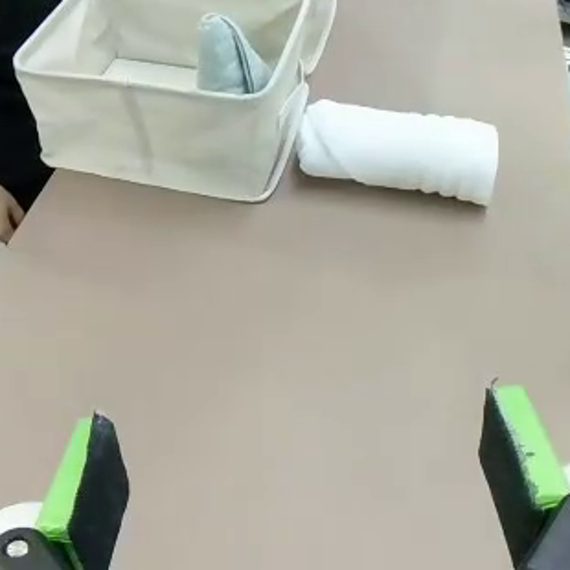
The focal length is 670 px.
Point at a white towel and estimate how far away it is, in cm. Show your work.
Pixel: (377, 148)
Edges: (302, 132), (496, 166)
Apparent size = √((496 - 302)² + (166 - 132)²) = 197 px
Physical size ≈ 20.4 cm
Depth = focal length · physical size / apparent size = 670 · 20.4 / 197 = 69.4 cm
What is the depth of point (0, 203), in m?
0.945
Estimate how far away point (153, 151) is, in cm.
69.0
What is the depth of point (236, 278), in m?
0.644
